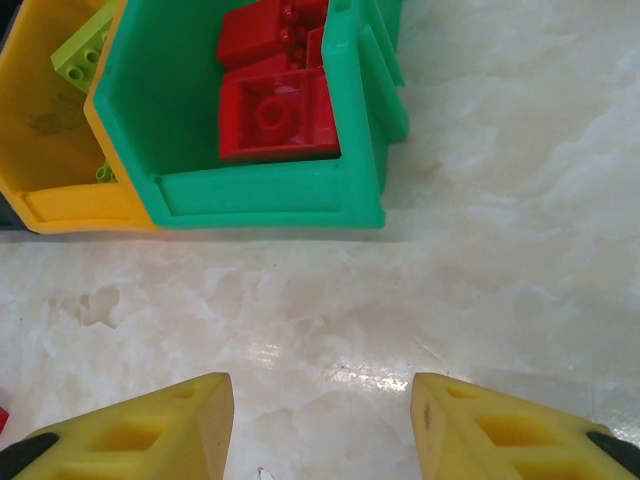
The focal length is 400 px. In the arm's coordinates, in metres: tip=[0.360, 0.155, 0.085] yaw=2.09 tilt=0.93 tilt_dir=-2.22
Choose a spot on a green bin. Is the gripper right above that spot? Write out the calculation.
Green bin: pixel (270, 195)
Spot straight below the gripper: (408, 394)
Offset right in the image ≈ -0.040 m
Offset up in the image ≈ 0.078 m
Image right, in the arm's axes = (cos(yaw), sin(yaw)) = (cos(2.09), sin(2.09)) = (-0.496, 0.868)
Image up, in the arm's axes = (-sin(yaw), cos(yaw)) = (-0.868, -0.496)
Move = offset right × image right + offset up × image up = -0.040 × (-0.496, 0.868) + 0.078 × (-0.868, -0.496) = (-0.048, -0.073) m
Goal = tip + move = (0.360, 0.155) + (-0.048, -0.073) = (0.312, 0.082) m
Distance to move = √((-0.048)² + (-0.073)²) = 0.087 m
Lined up (within 0.02 m)? 0.087 ≥ 0.02, so no
